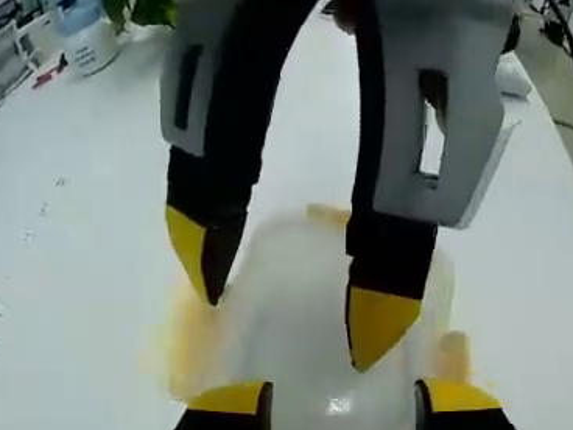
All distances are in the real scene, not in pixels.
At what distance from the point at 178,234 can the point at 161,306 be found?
143 millimetres

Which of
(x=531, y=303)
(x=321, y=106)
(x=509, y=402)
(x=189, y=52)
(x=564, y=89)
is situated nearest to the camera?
(x=189, y=52)

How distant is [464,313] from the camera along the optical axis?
8.06 inches

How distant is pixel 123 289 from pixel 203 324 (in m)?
0.08

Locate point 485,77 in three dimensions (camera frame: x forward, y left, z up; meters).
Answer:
(0.055, -0.039, 0.030)

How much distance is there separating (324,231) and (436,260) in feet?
0.30

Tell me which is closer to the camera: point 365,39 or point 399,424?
point 365,39

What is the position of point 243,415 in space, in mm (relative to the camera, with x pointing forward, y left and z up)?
(80, 15, -55)

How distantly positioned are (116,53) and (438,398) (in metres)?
0.74

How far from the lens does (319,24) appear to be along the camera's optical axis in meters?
0.53

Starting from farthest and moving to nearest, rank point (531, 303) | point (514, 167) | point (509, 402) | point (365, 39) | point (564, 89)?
point (564, 89) → point (514, 167) → point (531, 303) → point (509, 402) → point (365, 39)

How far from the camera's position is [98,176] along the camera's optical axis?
33.9 centimetres

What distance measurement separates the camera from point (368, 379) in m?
0.19

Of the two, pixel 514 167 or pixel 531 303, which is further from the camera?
pixel 514 167

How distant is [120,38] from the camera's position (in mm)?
580

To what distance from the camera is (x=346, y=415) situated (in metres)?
0.18

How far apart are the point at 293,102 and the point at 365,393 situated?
0.31 meters

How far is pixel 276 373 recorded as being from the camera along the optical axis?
0.20 meters

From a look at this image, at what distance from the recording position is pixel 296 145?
1.067 ft

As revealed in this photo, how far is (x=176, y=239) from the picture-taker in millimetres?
123

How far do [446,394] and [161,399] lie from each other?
0.632 ft

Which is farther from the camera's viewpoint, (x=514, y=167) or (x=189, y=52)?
(x=514, y=167)

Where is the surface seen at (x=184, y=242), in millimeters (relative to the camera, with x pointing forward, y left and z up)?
(121, 39, -10)
